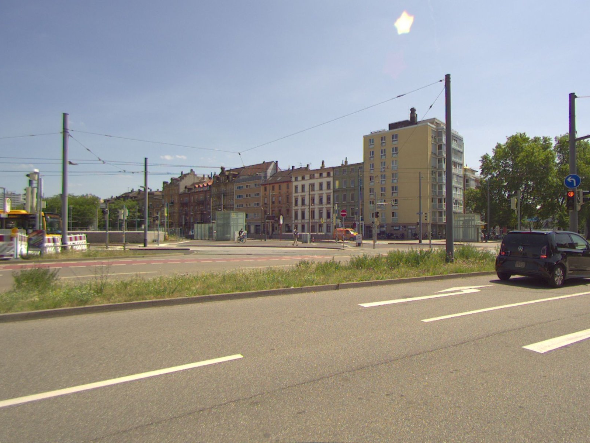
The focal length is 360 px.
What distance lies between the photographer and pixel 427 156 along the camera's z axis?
72715 mm

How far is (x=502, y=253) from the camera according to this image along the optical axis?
9830 mm

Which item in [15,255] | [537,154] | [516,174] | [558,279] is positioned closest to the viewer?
[558,279]

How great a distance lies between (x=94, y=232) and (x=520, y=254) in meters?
44.7

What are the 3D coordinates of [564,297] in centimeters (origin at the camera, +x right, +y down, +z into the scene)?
(581, 157, 745)

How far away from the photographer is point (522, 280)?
389 inches

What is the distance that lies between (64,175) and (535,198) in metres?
77.1

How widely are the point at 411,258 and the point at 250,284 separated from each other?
6.97 meters

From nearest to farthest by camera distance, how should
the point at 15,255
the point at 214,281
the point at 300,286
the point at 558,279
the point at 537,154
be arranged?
1. the point at 300,286
2. the point at 214,281
3. the point at 558,279
4. the point at 15,255
5. the point at 537,154

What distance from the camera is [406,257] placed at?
43.0ft

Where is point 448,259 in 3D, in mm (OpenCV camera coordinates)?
(5771, 1383, 13293)

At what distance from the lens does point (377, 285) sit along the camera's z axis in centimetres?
881

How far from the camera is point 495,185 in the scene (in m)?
67.3

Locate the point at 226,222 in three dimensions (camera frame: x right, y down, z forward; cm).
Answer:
(-1002, 12, 5453)

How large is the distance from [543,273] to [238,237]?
41272 millimetres

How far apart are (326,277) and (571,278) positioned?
7.24 meters

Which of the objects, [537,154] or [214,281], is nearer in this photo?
[214,281]

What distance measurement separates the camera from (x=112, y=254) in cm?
1817

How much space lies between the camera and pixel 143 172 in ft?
102

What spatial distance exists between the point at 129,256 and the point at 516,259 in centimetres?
1619

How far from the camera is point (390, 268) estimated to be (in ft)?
37.5

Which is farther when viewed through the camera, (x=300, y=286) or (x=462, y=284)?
(x=462, y=284)

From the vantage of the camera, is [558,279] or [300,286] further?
[558,279]
